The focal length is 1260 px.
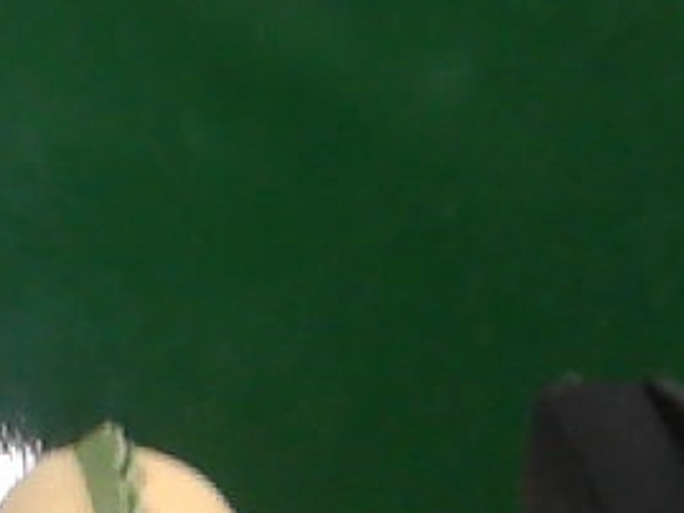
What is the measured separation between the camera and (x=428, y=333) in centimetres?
36.2

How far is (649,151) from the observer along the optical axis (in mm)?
404

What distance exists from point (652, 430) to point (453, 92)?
0.309 m

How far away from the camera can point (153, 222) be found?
1.230 ft

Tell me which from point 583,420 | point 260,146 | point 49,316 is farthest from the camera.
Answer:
point 260,146

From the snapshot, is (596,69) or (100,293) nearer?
(100,293)

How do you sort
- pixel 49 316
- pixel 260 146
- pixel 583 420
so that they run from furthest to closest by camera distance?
1. pixel 260 146
2. pixel 49 316
3. pixel 583 420

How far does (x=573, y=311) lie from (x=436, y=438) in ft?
0.188

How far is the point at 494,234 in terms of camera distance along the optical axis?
15.04 inches

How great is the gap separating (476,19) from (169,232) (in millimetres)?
133

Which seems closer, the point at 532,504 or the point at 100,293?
the point at 532,504

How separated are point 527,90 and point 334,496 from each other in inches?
6.00

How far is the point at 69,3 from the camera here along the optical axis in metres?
0.417

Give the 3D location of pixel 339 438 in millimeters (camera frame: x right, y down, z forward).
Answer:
(-1, 48, 343)

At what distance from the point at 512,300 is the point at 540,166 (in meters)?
0.050

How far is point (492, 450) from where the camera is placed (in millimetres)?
346

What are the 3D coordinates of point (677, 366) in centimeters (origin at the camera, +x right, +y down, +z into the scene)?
(8.9, 2.9, 36.4)

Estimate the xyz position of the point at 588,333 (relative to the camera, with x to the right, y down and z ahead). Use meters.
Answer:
(0.067, 0.021, 0.367)

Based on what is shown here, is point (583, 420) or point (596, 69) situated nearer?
point (583, 420)

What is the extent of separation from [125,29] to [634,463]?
336 millimetres

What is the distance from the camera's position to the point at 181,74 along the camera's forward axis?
405 mm

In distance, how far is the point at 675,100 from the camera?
416mm

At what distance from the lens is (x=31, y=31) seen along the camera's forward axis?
1.342ft
